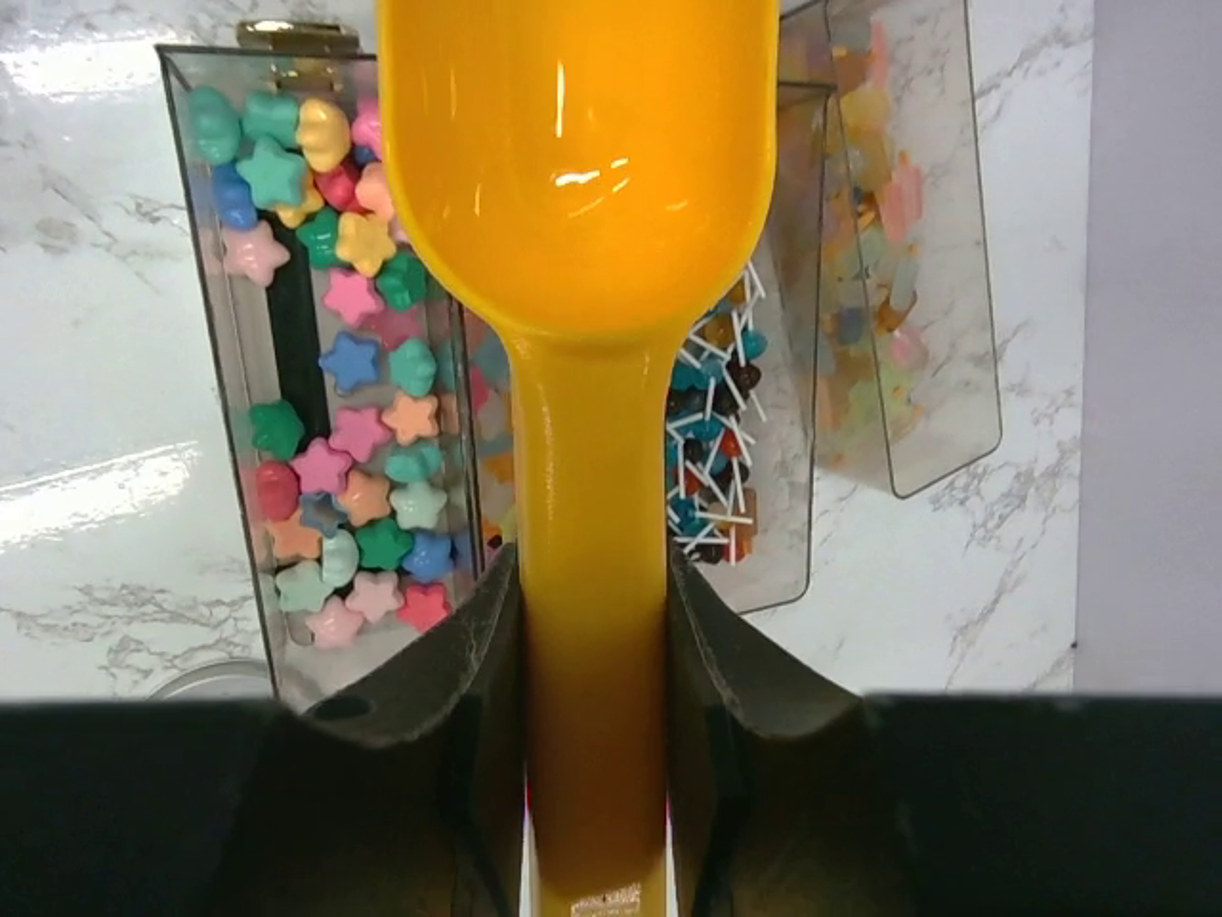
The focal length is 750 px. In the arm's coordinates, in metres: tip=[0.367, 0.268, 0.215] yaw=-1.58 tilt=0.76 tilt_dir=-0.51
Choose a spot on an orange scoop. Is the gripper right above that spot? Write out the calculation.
Orange scoop: pixel (577, 172)
Going straight down, the gripper lands at: (419, 428)
Error right in the picture: about -0.014 m, ignoring height (the point only appears right of the landing spot because of the viewpoint)
Error up in the picture: about 0.070 m
Picture right, in the arm's axes = (cos(yaw), sin(yaw)) = (cos(-1.58), sin(-1.58)) = (-0.009, -1.000)
Picture up, in the arm's axes = (-sin(yaw), cos(yaw)) = (1.000, -0.009)
Move = error right * picture right + error up * picture up = -0.014 * (-0.009, -1.000) + 0.070 * (1.000, -0.009) = (0.070, 0.013) m
New position = tip + move = (0.367, 0.268) + (0.070, 0.013) = (0.437, 0.281) m
Distance to move = sqrt(0.070^2 + 0.013^2) = 0.071 m
Lined up (within 0.02 m)? 0.071 >= 0.02, so no
